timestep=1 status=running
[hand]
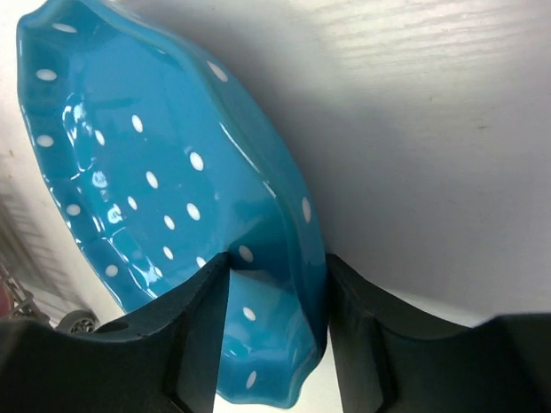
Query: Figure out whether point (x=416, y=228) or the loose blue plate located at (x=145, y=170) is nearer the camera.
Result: point (x=416, y=228)
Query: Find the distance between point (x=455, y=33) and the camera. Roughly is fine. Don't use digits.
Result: nine centimetres
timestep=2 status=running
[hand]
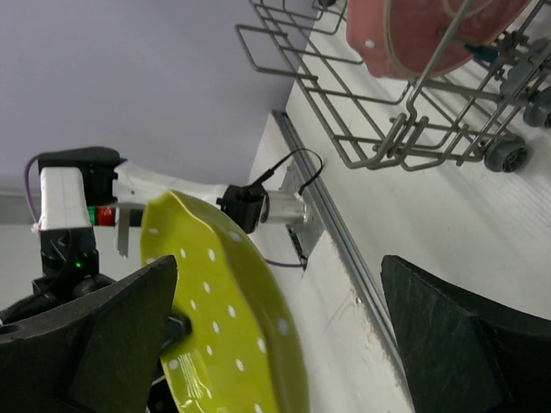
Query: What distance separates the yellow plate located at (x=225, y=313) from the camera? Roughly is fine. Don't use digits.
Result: twenty-four centimetres
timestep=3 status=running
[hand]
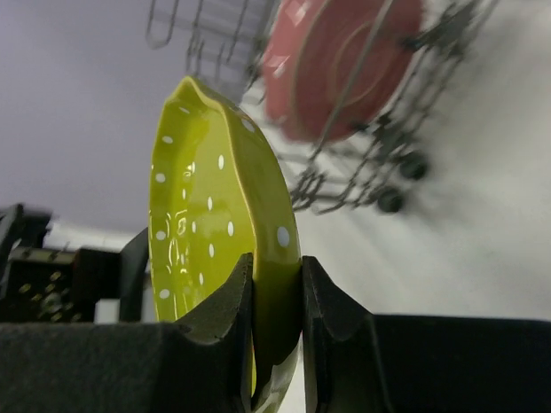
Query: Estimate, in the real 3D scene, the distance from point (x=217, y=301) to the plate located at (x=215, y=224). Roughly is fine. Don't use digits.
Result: twelve centimetres
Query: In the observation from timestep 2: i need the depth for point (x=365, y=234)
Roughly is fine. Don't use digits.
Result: fifty centimetres
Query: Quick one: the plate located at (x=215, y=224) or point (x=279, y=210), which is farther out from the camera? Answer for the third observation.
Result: the plate located at (x=215, y=224)
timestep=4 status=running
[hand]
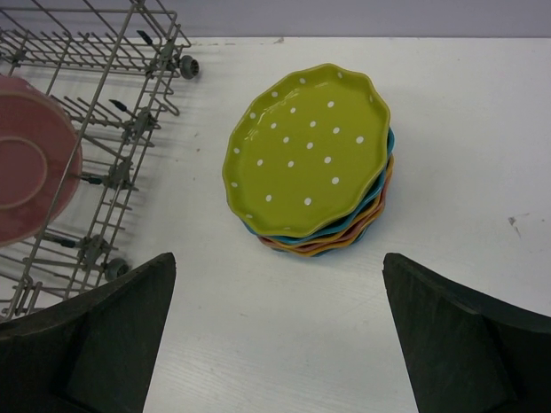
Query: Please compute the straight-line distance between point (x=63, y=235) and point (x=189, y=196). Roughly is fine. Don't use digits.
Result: twenty-one centimetres
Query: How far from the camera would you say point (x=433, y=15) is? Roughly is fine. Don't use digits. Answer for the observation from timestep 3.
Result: thirty-eight centimetres
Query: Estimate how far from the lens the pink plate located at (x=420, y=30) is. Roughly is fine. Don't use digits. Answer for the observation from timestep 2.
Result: twenty-three centimetres
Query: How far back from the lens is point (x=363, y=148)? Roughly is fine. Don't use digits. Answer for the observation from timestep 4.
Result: thirty-five centimetres
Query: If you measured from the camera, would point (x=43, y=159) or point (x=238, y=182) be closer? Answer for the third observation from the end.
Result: point (x=43, y=159)
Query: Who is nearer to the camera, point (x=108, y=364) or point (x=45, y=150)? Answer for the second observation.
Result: point (x=108, y=364)
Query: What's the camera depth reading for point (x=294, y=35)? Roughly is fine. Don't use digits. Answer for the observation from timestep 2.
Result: seventy-five centimetres
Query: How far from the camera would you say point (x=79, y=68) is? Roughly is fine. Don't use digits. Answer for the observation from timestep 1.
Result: sixteen centimetres
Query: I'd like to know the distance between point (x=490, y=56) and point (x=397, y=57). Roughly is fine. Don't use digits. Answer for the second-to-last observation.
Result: nine centimetres
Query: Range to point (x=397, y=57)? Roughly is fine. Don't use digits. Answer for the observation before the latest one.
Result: thirty-four centimetres
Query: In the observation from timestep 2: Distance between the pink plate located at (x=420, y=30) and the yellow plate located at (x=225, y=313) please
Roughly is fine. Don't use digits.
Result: twenty-three centimetres
